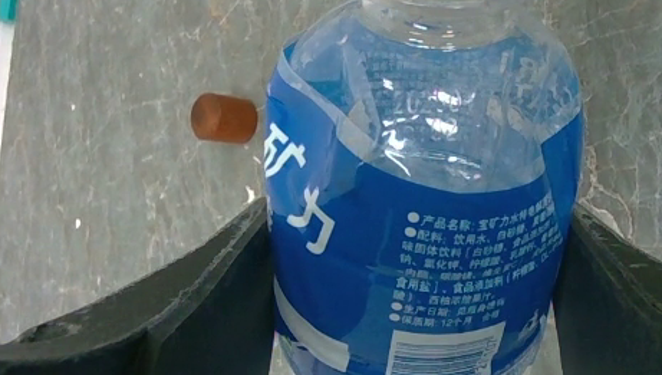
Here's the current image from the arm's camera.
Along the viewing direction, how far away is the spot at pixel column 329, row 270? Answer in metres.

0.109 m

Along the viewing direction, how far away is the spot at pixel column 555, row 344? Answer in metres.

0.270 m

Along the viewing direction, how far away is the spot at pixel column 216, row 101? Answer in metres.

0.387 m

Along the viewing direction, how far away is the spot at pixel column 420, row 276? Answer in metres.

0.102 m

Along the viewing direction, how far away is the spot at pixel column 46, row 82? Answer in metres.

0.583 m

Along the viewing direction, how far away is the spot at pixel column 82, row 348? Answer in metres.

0.071 m

